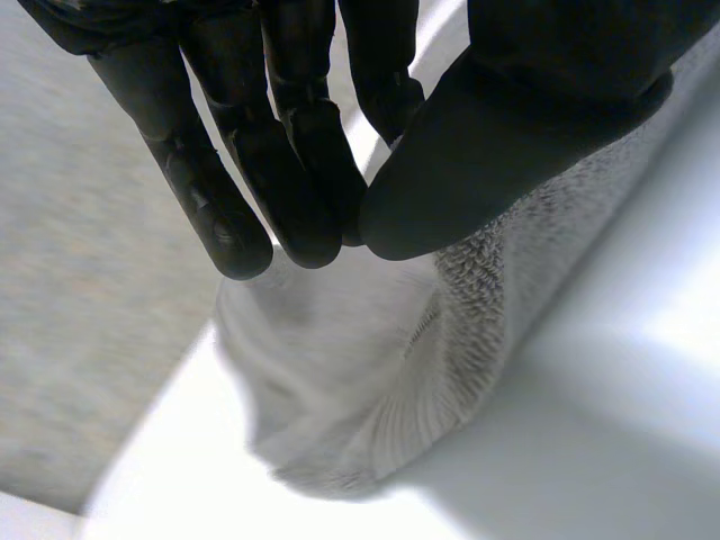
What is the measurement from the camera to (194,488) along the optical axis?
0.362 meters

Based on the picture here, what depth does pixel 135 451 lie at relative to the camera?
0.542 meters

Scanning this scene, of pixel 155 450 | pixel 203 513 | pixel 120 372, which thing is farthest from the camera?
pixel 120 372

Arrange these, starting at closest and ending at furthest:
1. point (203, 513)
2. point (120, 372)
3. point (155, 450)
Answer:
1. point (203, 513)
2. point (155, 450)
3. point (120, 372)

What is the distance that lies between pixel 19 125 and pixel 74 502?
0.480 m

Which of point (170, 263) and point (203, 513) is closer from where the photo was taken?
point (203, 513)

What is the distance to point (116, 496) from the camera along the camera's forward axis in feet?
1.654

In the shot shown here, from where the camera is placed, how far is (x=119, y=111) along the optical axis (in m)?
0.565

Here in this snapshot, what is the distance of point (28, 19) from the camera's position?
0.514m

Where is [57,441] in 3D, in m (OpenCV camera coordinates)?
(-0.390, 0.216, 0.562)

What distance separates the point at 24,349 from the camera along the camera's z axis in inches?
21.16

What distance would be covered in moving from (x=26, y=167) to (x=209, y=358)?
317 mm

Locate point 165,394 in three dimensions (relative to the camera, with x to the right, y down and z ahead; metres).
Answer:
(-0.262, 0.162, 0.590)

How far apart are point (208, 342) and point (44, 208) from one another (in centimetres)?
25.7

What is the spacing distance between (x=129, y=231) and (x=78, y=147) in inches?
4.60

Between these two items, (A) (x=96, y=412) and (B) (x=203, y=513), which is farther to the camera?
(A) (x=96, y=412)

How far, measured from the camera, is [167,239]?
604 millimetres

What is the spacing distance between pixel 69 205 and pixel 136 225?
0.079 metres

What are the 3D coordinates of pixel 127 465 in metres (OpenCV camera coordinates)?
(-0.288, 0.237, 0.540)

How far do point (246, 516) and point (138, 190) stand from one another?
0.461 meters

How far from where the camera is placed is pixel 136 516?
1.385 ft

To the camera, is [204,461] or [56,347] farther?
[56,347]

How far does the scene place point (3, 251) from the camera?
520mm
